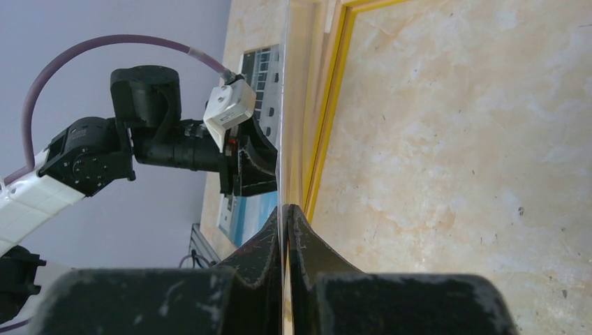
> Relative to the camera, is point [509, 199] nearer than point [98, 111]? (yes/no)
Yes
> Estimate the camera's range to point [329, 40]. Give it in cm. Tell me briefly.
It's about 40.2 centimetres away.
> Would point [206, 160] be more than 88 centimetres from the camera in this shot? (yes/no)
No
> How big is the depth gap between point [506, 82] and point [257, 234]? Give it in cm. Tell me briefly.
About 12.6 centimetres.
> Length of the straight line joining point [509, 199] and point [206, 160]? Give it in cm. Tell me briefly.
The distance is about 30.8 centimetres.
> What is the distance between point [506, 82] and point [473, 40], measured point to point? Give it in cm. Tell me briefly.
About 4.9 centimetres apart.
> Distance of point [473, 40] from the lens? Give it in cm. Tell me briefly.
25.4 centimetres from the camera.
